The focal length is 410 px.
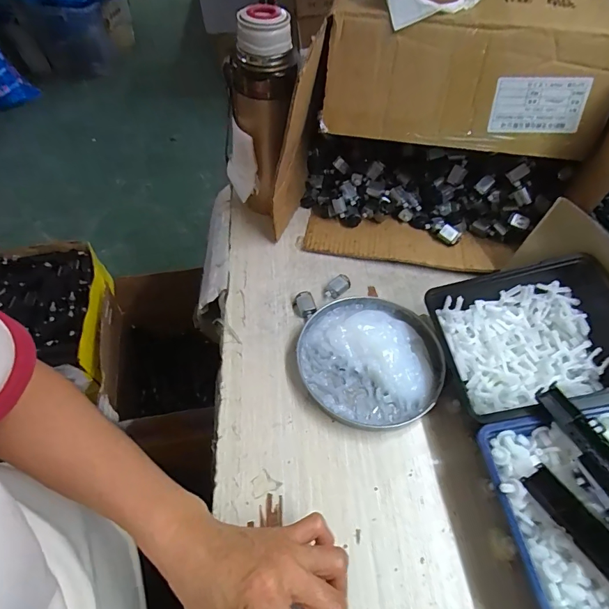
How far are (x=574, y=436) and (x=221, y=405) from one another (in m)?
0.291

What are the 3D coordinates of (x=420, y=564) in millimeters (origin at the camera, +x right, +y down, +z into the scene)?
(90, 202, 317)

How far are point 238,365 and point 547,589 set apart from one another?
0.298 metres

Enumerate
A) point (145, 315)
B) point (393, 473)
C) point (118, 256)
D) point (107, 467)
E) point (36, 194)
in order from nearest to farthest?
point (107, 467), point (393, 473), point (145, 315), point (118, 256), point (36, 194)

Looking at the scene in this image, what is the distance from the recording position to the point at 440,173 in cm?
50.5

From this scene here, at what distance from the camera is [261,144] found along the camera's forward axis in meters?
0.471

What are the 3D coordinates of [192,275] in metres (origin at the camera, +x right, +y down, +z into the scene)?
(-0.230, -0.059, 0.835)

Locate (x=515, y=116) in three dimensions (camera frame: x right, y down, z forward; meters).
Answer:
(0.216, -0.193, 0.415)

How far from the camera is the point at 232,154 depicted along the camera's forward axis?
0.482 meters

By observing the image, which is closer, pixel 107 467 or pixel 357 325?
pixel 107 467

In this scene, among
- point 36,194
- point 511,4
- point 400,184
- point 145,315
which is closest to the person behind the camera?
point 511,4

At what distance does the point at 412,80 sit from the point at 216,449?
1.348ft

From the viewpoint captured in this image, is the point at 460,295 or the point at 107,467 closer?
the point at 107,467

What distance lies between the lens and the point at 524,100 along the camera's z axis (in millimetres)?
408

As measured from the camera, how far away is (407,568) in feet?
1.034

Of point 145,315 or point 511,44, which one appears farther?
point 145,315

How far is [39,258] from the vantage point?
83.9 cm

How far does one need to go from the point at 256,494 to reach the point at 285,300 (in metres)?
0.203

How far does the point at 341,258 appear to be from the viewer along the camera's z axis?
0.503 m

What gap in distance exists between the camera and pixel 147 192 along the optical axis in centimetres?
164.6

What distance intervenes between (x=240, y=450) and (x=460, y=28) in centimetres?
44.4

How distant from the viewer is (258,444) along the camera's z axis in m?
0.365

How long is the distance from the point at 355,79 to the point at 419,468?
38.4cm
